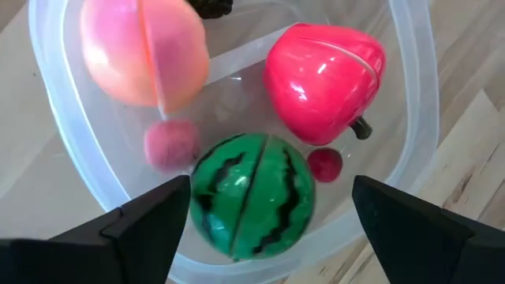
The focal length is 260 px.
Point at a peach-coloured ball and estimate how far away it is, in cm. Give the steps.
Location: (142, 47)
Edges: (83, 56), (208, 56)
Apparent size = 208 - 83 = 125 px
True size ≈ 4.8 cm
Distance = focal length * true size / apparent size = 260 * 4.8 / 125 = 10.0 cm
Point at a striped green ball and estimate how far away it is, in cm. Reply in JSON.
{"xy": [252, 196], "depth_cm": 10.3}
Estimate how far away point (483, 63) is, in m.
0.210
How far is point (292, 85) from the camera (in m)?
0.116
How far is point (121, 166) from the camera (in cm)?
14.4
